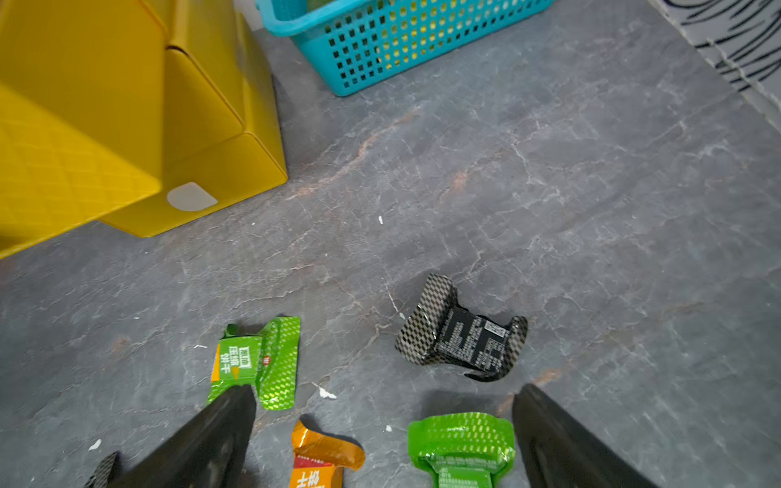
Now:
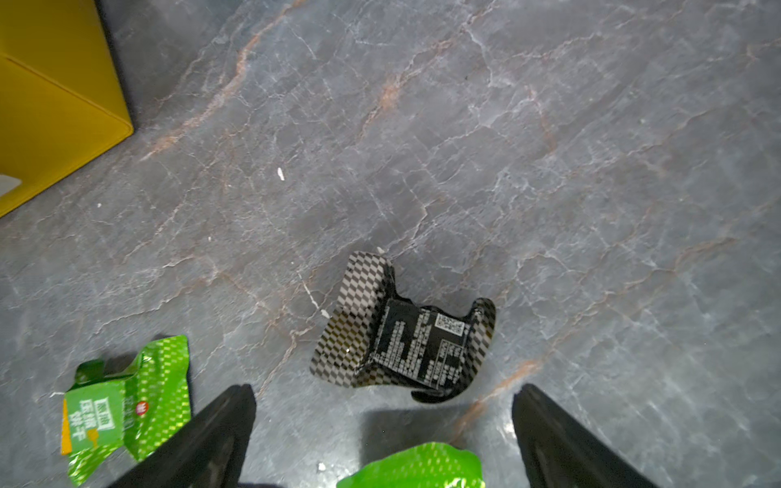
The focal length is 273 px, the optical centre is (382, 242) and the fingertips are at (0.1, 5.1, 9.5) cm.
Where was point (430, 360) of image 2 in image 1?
[480, 351]
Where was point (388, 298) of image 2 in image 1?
[452, 307]
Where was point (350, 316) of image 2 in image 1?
[426, 313]
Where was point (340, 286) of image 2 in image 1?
[420, 294]
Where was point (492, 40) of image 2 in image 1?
[530, 156]
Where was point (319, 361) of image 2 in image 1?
[400, 343]
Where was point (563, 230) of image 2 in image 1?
[578, 281]
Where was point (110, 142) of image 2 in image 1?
[270, 185]
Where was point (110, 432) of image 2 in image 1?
[247, 370]
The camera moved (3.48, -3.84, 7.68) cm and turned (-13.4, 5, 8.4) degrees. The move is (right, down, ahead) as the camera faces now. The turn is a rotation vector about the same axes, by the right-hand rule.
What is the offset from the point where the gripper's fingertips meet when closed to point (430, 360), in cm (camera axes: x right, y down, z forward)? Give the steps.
Same point in image 1: (480, 351)
Lens distortion: small
With the camera's turn undone = (480, 351) rotated by (13.4, -5, -8.4) degrees = (458, 268)
Disparity in y = 268 - 360 = -92 px
Pixels from centre = 268 - 242 = 26 px
Depth = (focal length * move down - pixels from centre * move ahead) / disparity = (273 * (-3.84) - 26 * 7.68) / (-92) = (-1048.32 - 199.68) / (-92) = -1248 / (-92) = 13.6 cm
Right of the camera ≈ 2.4 cm
Down from the camera ≈ 5.5 cm
From the fingertips = (right, down, depth) - fingertips = (2.4, 5.5, 13.6) - (0.1, 5.1, 9.5) = (2.3, 0.4, 4.1) cm
Would the fingertips close on that exact spot? no
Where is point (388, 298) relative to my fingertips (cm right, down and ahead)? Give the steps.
Same point in image 1: (452, 307)
Lens distortion: small
With the camera's turn undone = (452, 307) rotated by (13.4, -5, -8.4) degrees = (430, 233)
Disparity in y = 233 - 298 = -65 px
Pixels from centre = 233 - 242 = -9 px
Depth = (focal length * move down - pixels from centre * move ahead) / disparity = (273 * (-3.84) - (-9) * 7.68) / (-65) = (-1048.32 - (-69.12)) / (-65) = -979.2 / (-65) = 15.1 cm
Right of the camera ≈ 0.3 cm
Down from the camera ≈ 2.9 cm
From the fingertips = (right, down, depth) - fingertips = (0.3, 2.9, 15.1) - (0.1, 5.1, 9.5) = (0.2, -2.2, 5.6) cm
Would the fingertips close on that exact spot? no
